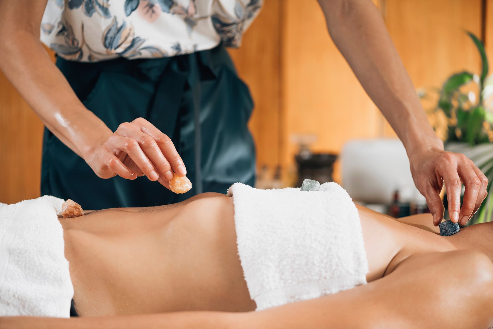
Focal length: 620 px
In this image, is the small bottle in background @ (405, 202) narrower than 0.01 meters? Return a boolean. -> False
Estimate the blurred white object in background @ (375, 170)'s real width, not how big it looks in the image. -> 0.15 meters.
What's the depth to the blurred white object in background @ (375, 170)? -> 1.39 meters.
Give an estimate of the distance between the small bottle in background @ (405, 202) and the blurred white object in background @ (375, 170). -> 0.19 meters.
